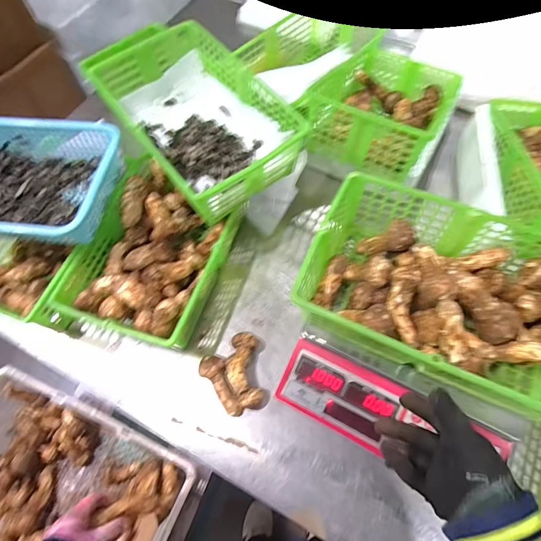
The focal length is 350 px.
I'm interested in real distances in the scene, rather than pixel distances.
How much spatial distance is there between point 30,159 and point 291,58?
635 millimetres

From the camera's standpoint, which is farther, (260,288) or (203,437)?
(260,288)

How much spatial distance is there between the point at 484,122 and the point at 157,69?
611 millimetres

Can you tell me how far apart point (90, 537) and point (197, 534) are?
0.732 metres

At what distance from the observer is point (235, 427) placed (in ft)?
1.760

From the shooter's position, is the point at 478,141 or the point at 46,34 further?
the point at 46,34

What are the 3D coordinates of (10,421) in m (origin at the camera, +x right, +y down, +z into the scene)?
(-0.577, 0.334, 0.780)

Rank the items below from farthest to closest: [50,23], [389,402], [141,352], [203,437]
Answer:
[50,23]
[141,352]
[203,437]
[389,402]

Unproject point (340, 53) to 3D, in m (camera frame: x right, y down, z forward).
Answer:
(0.170, -0.527, 0.855)

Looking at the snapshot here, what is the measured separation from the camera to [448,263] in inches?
18.86

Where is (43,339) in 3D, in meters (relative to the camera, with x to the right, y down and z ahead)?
(-0.401, 0.123, 0.622)

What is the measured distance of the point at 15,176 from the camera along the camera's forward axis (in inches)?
25.37

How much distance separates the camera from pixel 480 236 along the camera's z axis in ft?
1.550

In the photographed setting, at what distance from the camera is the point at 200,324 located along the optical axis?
23.97 inches

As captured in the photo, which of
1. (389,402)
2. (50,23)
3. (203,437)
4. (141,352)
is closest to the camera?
(389,402)

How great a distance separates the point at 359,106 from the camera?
25.73 inches

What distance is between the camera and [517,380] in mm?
452

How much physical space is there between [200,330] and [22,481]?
55.4cm

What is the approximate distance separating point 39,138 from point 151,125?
7.97 inches

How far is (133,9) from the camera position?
5.677 ft

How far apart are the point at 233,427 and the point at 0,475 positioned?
588mm

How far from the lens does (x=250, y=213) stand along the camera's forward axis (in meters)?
0.720
